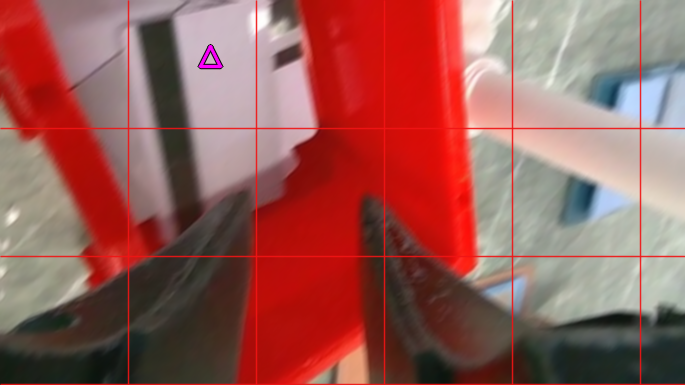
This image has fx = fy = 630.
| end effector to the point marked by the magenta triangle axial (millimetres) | 80 |
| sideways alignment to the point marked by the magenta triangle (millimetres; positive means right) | -37 |
